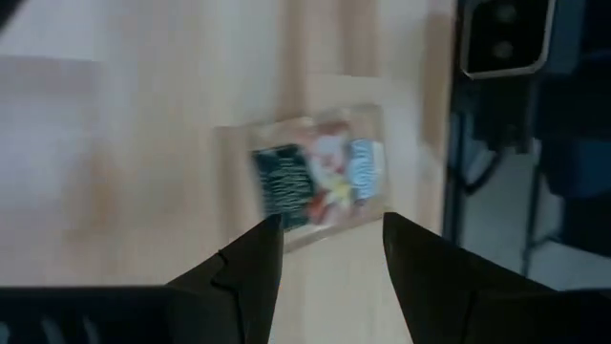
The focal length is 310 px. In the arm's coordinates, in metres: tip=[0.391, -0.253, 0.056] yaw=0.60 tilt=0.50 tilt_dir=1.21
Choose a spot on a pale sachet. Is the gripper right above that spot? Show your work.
Pale sachet: at (317, 179)
Where the gripper would land: (283, 205)
Offset right in the picture ≈ 0.018 m
Offset up in the picture ≈ 0.013 m
Picture right, in the arm's axes = (cos(yaw), sin(yaw)) = (cos(0.60), sin(0.60)) = (0.825, 0.565)
Picture up, in the arm's axes = (-sin(yaw), cos(yaw)) = (-0.565, 0.825)
Move = offset right · picture right + offset up · picture up = 0.018 · (0.825, 0.565) + 0.013 · (-0.565, 0.825) = (0.008, 0.021) m
Goal = tip + move = (0.391, -0.253) + (0.008, 0.021) = (0.399, -0.232) m
Length of the move = √(0.008² + 0.021²) = 0.022 m
Lined up (within 0.02 m)? 0.022 ≥ 0.02, so no
